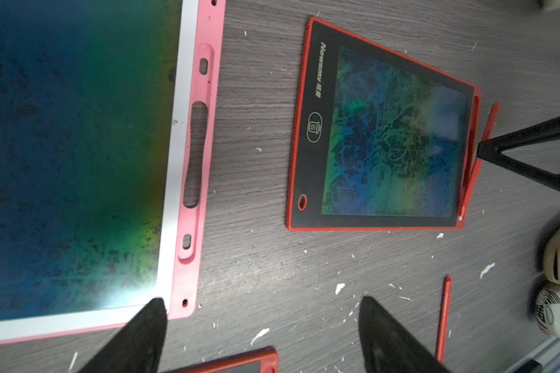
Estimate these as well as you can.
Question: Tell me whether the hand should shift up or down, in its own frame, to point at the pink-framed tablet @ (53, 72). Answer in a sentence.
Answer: For pointing at the pink-framed tablet @ (53, 72), the required vertical shift in the gripper frame is up.

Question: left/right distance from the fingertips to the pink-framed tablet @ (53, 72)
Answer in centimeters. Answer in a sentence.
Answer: The left/right displacement of the pink-framed tablet @ (53, 72) relative to the tool tip is 9.6 cm to the left.

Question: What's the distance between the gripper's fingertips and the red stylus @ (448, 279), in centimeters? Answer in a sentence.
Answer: The red stylus @ (448, 279) sits 27.6 cm from the gripper's fingertips.

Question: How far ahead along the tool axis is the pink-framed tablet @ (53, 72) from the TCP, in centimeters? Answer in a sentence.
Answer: Depth-wise, along the approach, the pink-framed tablet @ (53, 72) lies in front of the fingers by 6.2 cm.

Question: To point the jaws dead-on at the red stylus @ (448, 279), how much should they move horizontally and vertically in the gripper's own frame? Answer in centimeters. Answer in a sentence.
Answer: The alignment correction needed for the red stylus @ (448, 279) in the gripper's own frame is 21.1 cm to the right and 12.6 cm down.

